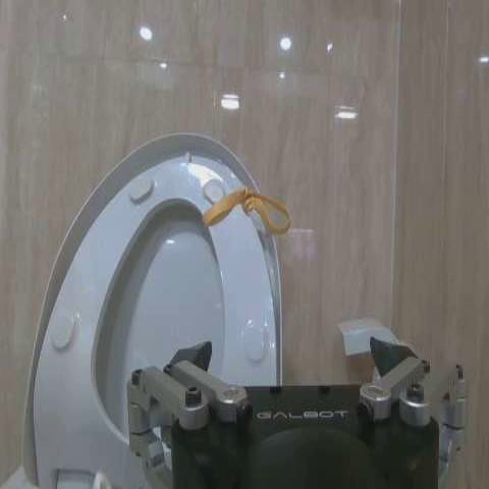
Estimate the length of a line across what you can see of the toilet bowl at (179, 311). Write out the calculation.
Real size ≈ 37.5 cm
Opposite edges: (42, 311), (279, 311)
Size in the image = 279 − 42 = 237 px
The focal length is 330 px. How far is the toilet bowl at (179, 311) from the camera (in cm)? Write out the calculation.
Distance = focal length × real size ÷ size in the image = 330 × 37.5 ÷ 237 = 52.2 cm
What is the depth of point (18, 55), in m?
0.753
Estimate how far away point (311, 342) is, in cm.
66.0
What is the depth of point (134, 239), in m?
0.553
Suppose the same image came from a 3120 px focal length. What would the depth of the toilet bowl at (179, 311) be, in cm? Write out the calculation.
Distance = focal length × real size ÷ size in the image = 3120 × 37.5 ÷ 237 = 493.7 cm
